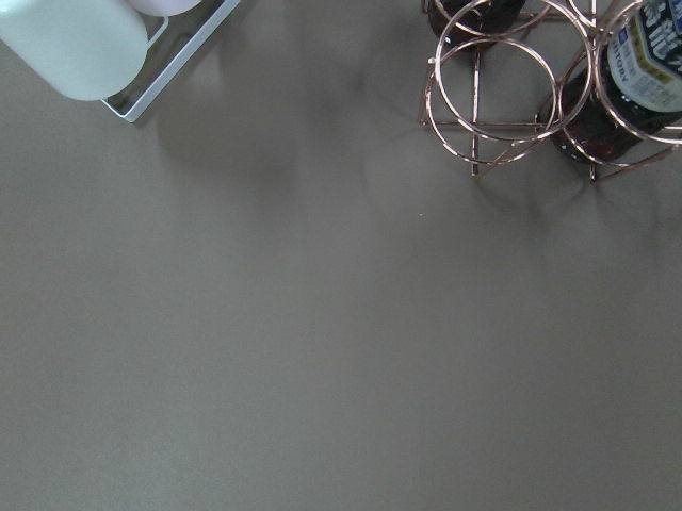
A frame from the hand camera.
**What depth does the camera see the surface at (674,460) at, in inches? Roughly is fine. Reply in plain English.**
The estimated depth of the surface at (674,460) from the camera is 15 inches.

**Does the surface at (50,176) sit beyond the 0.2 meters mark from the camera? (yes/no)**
yes

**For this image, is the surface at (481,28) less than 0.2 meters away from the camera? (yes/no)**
no

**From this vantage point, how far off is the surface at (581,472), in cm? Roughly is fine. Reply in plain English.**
The range from the camera to the surface at (581,472) is 38 centimeters.

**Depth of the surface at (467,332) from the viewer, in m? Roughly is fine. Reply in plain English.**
The surface at (467,332) appears at a camera distance of 0.39 meters.

